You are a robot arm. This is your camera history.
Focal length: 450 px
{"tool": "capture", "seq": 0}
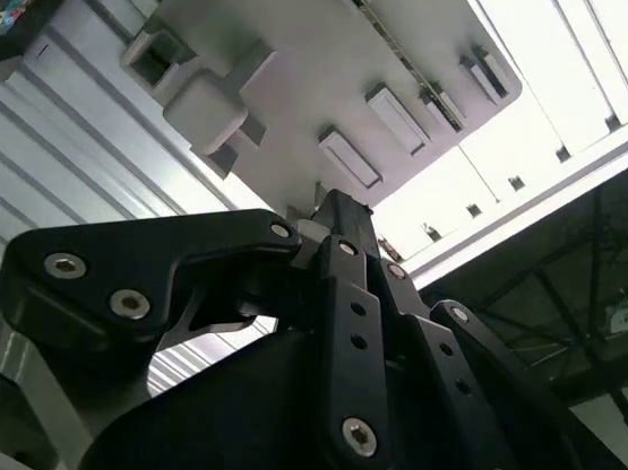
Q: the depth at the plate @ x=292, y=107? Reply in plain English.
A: About 33 cm.
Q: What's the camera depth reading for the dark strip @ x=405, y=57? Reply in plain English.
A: Approximately 31 cm.
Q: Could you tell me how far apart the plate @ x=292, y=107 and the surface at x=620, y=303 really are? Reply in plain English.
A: My estimate is 150 cm.
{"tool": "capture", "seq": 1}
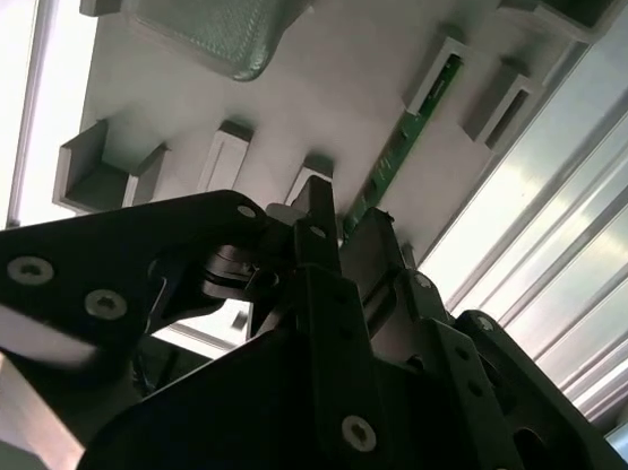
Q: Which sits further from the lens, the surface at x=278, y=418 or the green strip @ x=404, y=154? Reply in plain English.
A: The green strip @ x=404, y=154 is further.
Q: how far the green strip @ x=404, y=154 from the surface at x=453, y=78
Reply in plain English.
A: About 4 cm, straight-line.
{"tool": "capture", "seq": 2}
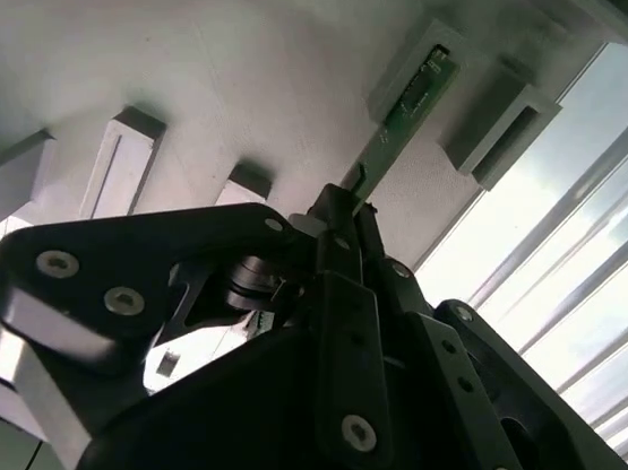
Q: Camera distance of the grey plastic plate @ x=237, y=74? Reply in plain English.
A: Roughly 16 cm.
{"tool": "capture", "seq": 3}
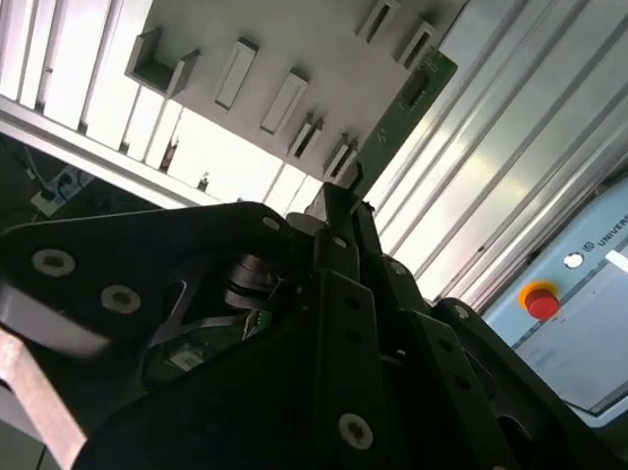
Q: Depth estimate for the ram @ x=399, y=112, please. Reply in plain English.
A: 16 cm from the camera.
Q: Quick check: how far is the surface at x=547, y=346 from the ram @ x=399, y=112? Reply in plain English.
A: Roughly 42 cm in a straight line.
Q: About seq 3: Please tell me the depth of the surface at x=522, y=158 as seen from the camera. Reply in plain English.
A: Estimated at 40 cm.
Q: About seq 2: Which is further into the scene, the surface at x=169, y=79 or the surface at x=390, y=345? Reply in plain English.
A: That's the surface at x=169, y=79.
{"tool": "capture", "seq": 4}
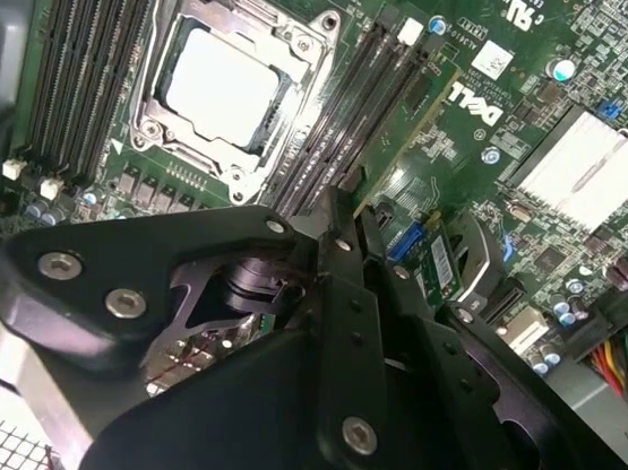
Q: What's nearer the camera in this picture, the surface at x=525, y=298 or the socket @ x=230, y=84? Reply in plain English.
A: I'd say the socket @ x=230, y=84.
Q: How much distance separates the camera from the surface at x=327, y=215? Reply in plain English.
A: Somewhere near 15 cm.
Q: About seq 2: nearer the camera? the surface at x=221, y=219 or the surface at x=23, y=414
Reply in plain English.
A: The surface at x=23, y=414 is closest.
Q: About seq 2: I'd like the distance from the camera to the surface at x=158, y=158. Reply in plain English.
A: Estimated at 18 cm.
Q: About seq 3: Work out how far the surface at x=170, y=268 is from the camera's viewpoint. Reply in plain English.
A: The surface at x=170, y=268 sits about 9 cm away.
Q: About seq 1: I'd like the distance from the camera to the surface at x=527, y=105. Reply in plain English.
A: I'd estimate 20 cm.
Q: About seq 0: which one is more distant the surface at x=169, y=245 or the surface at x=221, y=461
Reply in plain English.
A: Farther: the surface at x=169, y=245
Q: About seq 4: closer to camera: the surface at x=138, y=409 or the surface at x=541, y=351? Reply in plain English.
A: The surface at x=138, y=409 is nearer.
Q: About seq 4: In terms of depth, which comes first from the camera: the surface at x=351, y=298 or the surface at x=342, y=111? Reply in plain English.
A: The surface at x=351, y=298 is nearer.
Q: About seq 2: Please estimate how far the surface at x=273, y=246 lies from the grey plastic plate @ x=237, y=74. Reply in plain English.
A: It comes to 8 cm.
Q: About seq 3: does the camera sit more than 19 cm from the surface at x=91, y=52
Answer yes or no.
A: yes
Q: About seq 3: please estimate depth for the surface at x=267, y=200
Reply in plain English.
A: 44 cm or so.
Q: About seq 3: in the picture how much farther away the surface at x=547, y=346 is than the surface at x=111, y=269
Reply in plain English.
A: Close to 40 cm.
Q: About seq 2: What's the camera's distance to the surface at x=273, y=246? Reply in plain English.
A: Depth: 12 cm.
